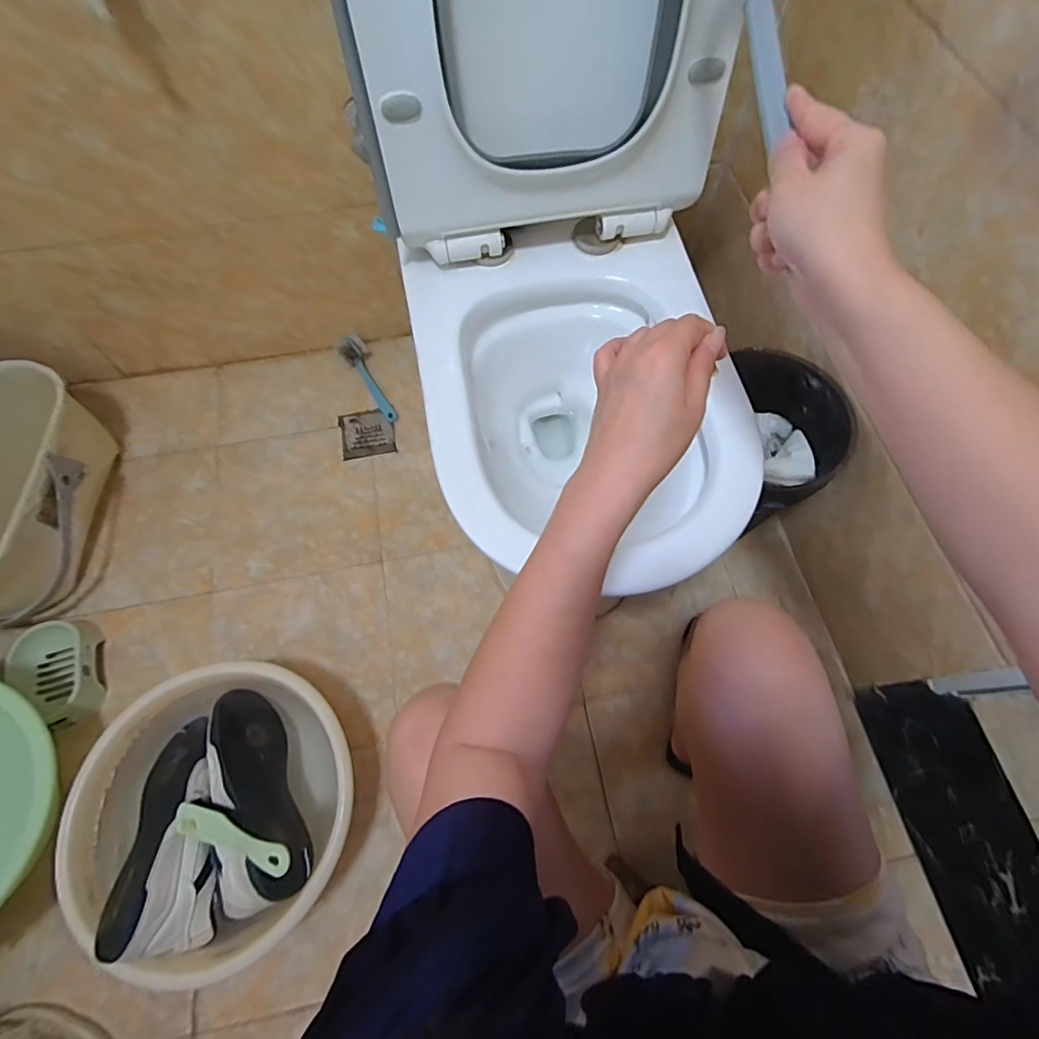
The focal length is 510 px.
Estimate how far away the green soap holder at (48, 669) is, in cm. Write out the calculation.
Edge pixels: (54, 620), (54, 731)
Real size across the line of sight ≈ 17.4 cm
Size in the image = 731 - 620 = 111 px
Depth = focal length · real size / size in the image = 510 · 17.4 / 111 = 79.9 cm
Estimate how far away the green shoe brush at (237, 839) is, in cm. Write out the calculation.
Edge pixels: (177, 812), (290, 865)
Real size across the line of sight ≈ 14.3 cm
Size in the image = √((290 - 177)² + (865 - 812)²) = 125 px
Depth = focal length · real size / size in the image = 510 · 14.3 / 125 = 58.3 cm
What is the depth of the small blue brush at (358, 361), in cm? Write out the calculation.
Edge pixels: (343, 338), (398, 418)
Real size across the line of sight ≈ 19.6 cm
Size in the image = √((398 - 343)² + (418 - 338)²) = 97 px
Depth = focal length · real size / size in the image = 510 · 19.6 / 97 = 103.1 cm
